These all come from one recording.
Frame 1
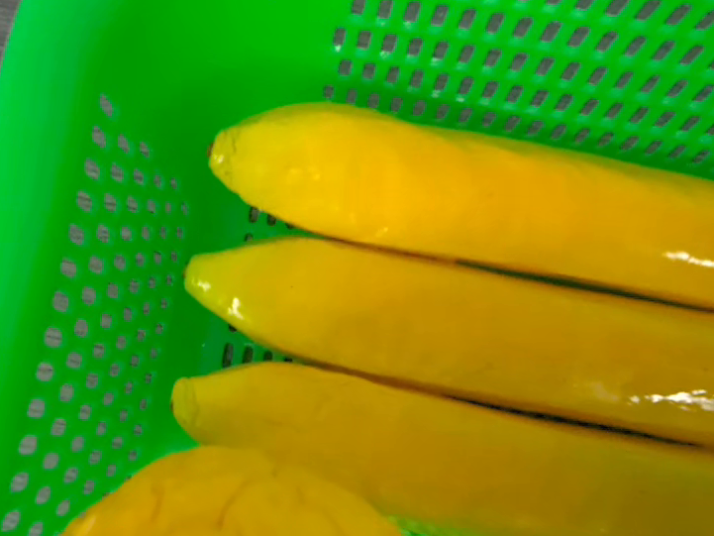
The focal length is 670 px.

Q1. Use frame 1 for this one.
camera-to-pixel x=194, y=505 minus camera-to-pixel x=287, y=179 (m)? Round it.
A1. -0.07 metres

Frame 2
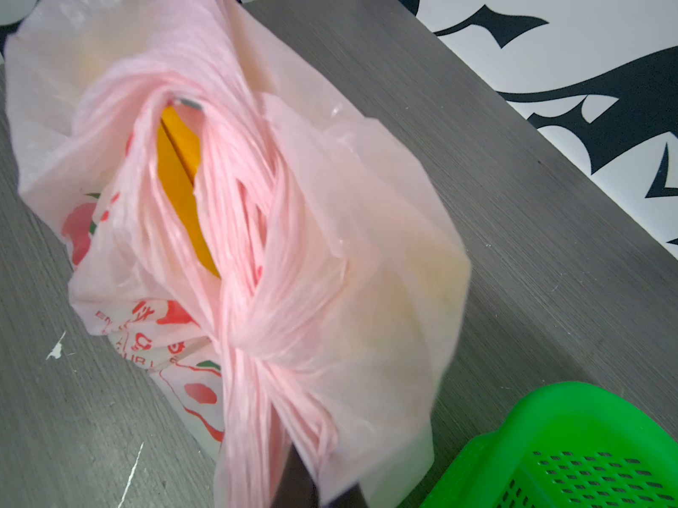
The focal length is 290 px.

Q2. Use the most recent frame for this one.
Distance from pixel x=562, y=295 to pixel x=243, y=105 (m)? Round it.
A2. 0.38 metres

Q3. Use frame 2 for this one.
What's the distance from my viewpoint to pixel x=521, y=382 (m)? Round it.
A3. 0.28 metres

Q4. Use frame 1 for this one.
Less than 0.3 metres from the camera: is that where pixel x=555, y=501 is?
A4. yes

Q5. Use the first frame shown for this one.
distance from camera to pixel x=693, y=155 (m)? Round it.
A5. 0.23 metres

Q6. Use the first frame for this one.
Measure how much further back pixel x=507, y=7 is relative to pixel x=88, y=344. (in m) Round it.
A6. 0.03 metres

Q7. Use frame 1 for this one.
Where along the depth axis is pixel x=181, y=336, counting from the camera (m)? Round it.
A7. 0.20 metres

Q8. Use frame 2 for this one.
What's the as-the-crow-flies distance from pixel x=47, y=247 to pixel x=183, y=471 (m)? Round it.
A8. 0.21 metres

